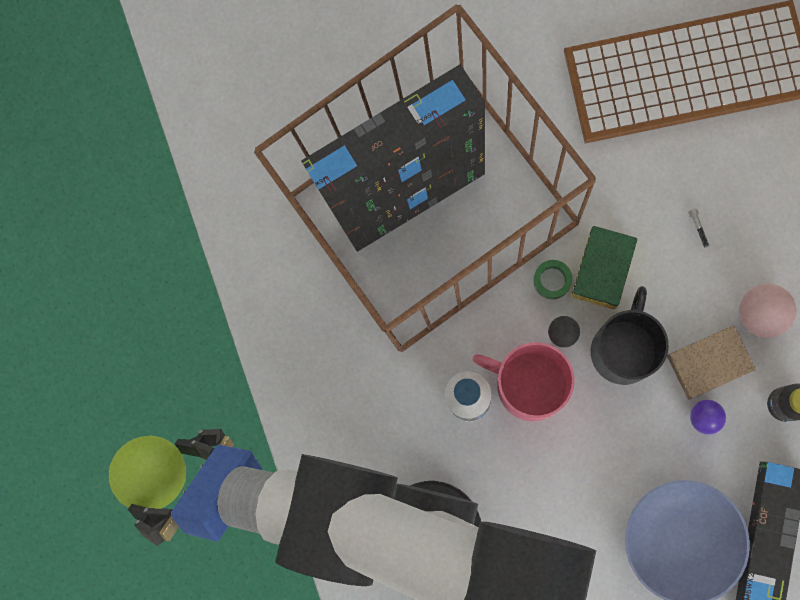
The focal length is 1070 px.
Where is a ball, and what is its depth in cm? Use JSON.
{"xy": [767, 310], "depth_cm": 127.5}
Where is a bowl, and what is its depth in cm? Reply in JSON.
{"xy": [687, 541], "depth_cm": 130.2}
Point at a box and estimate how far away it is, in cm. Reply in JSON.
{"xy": [403, 158], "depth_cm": 113.5}
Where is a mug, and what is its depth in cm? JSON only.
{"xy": [532, 380], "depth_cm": 134.6}
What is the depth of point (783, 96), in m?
1.36
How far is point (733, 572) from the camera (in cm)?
127.2
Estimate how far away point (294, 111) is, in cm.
142.9
